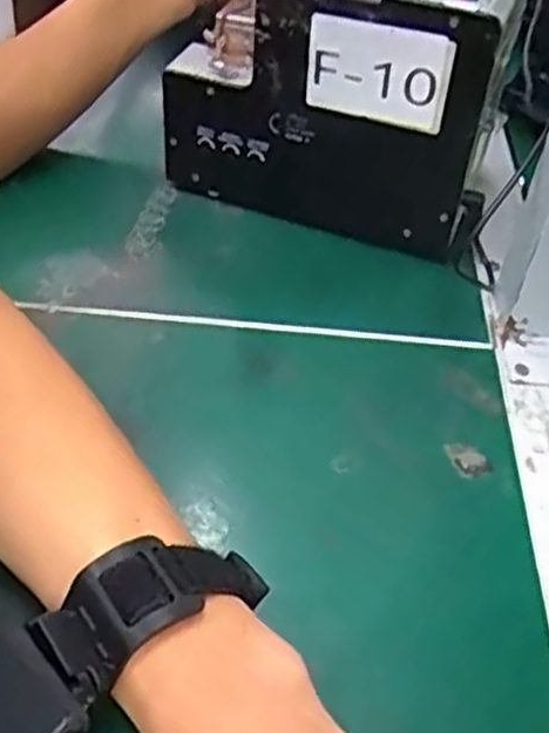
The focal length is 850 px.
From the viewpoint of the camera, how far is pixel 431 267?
1.644 ft

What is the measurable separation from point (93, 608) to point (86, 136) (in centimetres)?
49.0

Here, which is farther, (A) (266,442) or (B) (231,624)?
(A) (266,442)

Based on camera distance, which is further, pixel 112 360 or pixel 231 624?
pixel 112 360

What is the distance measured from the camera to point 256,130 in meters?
0.49

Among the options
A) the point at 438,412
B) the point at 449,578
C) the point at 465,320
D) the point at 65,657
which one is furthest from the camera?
the point at 465,320

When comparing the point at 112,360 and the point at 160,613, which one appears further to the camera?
the point at 112,360

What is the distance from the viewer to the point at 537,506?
0.40 metres

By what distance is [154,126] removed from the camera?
0.65m

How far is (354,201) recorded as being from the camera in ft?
1.63

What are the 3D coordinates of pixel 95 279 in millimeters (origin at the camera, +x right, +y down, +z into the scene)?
(-100, -49, 476)

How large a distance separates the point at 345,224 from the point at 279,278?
5.8 centimetres

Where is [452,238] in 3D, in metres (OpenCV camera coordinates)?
(0.102, -0.074, 0.491)

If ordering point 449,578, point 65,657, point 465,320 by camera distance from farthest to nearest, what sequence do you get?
1. point 465,320
2. point 449,578
3. point 65,657

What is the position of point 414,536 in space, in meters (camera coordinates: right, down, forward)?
(0.063, 0.077, 0.390)

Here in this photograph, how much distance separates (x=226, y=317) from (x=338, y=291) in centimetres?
6.7

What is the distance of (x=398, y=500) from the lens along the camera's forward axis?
40.0 centimetres

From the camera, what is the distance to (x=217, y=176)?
523 millimetres

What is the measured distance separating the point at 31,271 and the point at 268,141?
155 millimetres

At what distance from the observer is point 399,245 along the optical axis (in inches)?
19.89

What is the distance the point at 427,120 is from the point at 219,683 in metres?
0.30

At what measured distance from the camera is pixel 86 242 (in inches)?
19.55

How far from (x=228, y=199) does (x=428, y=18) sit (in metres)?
0.17
